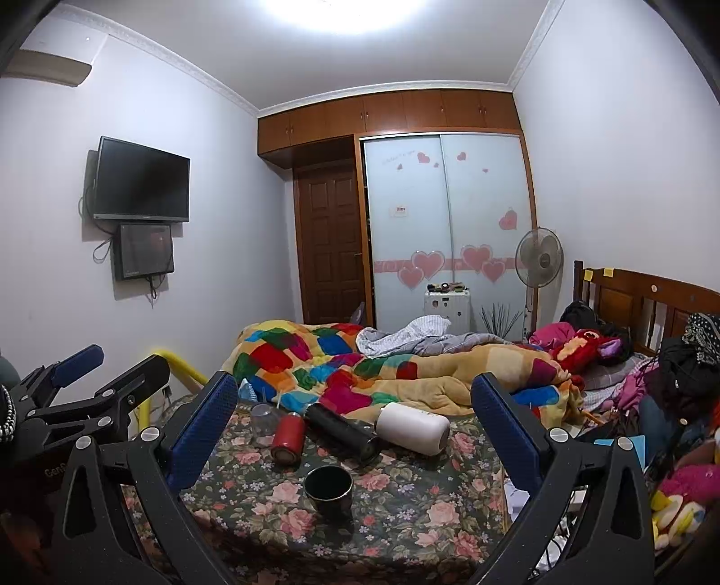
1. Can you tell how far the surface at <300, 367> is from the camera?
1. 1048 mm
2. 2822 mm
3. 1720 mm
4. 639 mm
1. 1048 mm
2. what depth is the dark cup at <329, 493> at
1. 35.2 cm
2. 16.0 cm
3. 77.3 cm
1. 35.2 cm
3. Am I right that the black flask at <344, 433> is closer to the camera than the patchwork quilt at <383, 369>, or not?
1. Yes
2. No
1. Yes
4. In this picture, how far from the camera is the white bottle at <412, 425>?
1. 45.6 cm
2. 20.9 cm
1. 45.6 cm
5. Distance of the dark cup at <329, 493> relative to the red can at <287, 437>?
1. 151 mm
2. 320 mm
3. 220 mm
1. 151 mm
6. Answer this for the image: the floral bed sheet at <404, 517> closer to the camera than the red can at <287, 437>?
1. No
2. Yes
2. Yes
